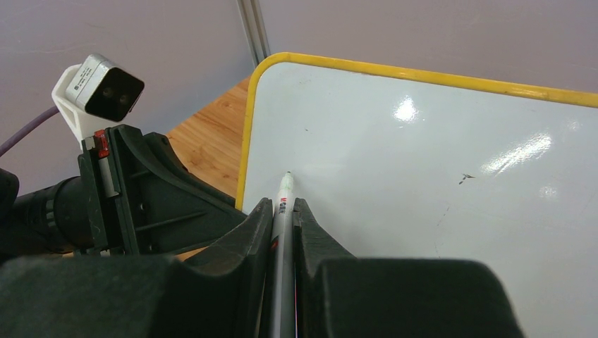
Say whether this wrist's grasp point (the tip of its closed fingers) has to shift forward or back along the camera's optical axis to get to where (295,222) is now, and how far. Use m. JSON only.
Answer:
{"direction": "back", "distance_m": 0.036}

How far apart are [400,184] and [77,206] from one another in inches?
8.57

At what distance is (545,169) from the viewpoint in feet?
0.489

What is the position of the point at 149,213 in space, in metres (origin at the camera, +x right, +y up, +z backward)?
(-0.103, -0.032, -0.212)

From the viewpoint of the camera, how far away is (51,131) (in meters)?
0.459

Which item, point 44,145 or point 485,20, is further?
point 44,145

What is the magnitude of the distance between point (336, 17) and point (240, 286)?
0.514 metres

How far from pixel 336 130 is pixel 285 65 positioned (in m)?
0.052

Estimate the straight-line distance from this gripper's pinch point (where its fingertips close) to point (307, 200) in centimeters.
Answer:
5.1

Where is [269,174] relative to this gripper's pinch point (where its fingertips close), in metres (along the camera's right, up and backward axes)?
(-0.012, 0.015, -0.056)

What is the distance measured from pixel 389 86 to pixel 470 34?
0.288m

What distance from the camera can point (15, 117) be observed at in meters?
0.422

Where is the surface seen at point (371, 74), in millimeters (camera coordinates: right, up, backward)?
(43, 53, -173)

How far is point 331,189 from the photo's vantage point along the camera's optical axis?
0.192 metres

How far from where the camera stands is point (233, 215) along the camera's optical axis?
0.697 ft

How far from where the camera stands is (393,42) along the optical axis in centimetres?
45.3

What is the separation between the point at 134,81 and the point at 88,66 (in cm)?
3.1

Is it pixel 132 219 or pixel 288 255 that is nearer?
pixel 288 255

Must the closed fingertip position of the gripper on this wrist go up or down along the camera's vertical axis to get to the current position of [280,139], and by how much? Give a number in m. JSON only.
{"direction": "up", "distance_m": 0.038}

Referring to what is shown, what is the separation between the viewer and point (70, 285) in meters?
0.034

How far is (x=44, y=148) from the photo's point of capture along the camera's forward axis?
0.463 meters

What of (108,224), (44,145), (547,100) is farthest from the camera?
(44,145)

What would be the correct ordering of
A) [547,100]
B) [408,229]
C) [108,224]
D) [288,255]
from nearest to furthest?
[288,255] < [547,100] < [408,229] < [108,224]

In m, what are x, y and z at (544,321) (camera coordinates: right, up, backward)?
(0.133, -0.083, -0.161)

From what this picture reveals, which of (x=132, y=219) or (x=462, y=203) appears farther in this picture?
(x=132, y=219)

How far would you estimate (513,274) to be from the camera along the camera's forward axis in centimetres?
16.3

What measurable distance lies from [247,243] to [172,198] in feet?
0.464
